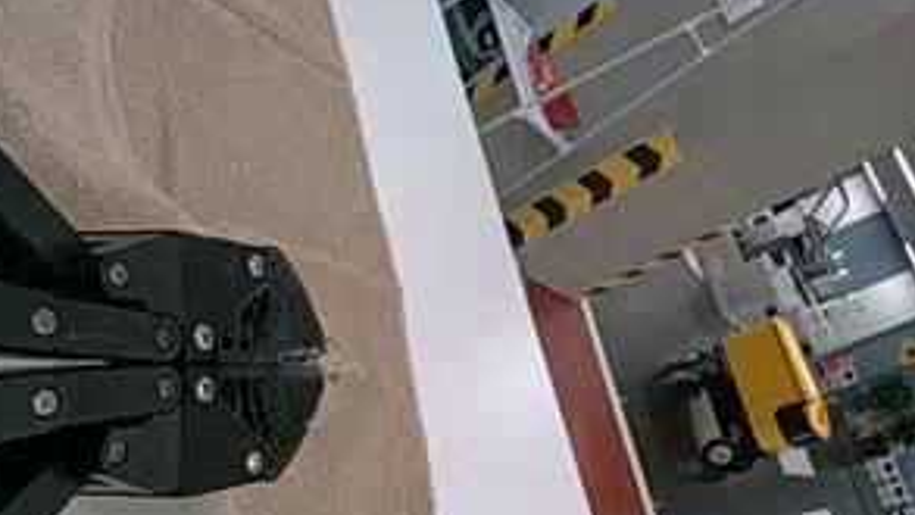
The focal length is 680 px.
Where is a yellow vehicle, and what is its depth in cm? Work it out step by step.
Position in the image: (757, 410)
Edges: (725, 342), (771, 455)
Size in pixels = sqrt((771 - 725)^2 + (455 - 342)^2) = 122 px
True size: about 72.3 cm
Depth = focal length * true size / size in pixels = 680 * 72.3 / 122 = 403.0 cm
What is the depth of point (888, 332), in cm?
1224.5
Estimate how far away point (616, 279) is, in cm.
306.0
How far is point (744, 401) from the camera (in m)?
3.962
